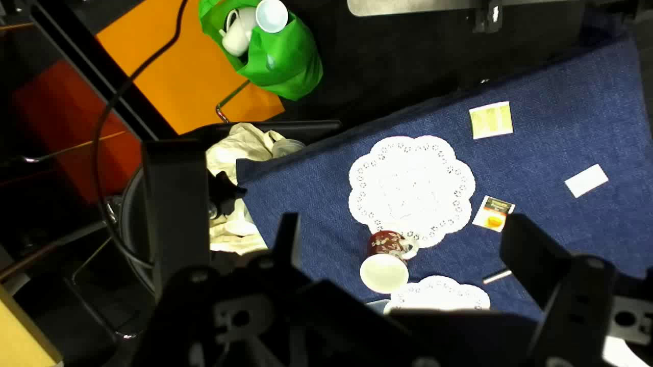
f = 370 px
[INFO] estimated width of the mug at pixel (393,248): 7.9 centimeters.
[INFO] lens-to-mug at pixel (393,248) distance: 74.3 centimeters.
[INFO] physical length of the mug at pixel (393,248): 12.5 centimeters.
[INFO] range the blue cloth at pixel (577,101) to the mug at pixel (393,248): 40.7 centimeters.
